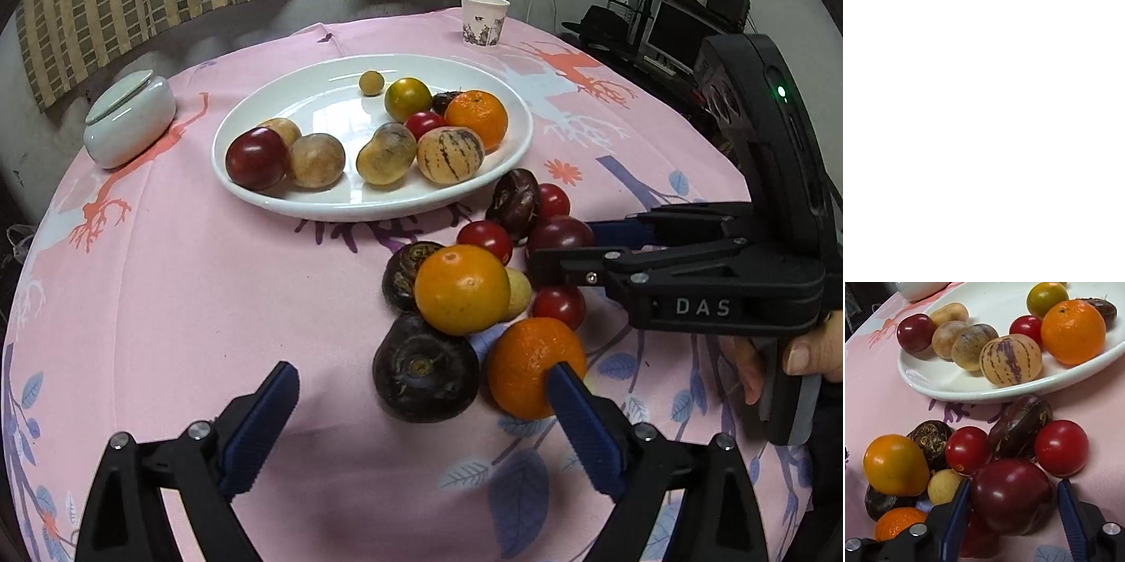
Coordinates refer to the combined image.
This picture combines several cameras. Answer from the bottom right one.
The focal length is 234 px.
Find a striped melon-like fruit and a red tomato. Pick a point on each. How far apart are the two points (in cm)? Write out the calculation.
Striped melon-like fruit: at (1010, 360), depth ≈ 13.8 cm
Red tomato: at (1061, 447), depth ≈ 11.5 cm
Offset across the image ≈ 5.7 cm
Depth offset = 13.8 - 11.5 = 2.3 cm
Straight-line distance = √(offset across the image² + depth offset²) = √(5.7² + 2.3²) = 6.1 cm
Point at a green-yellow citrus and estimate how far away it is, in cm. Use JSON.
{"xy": [1047, 298], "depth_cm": 17.9}
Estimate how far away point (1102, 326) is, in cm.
13.7
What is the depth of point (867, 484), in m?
0.176
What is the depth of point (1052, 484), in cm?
12.8
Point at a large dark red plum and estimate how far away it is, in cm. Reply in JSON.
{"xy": [1011, 495], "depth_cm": 10.0}
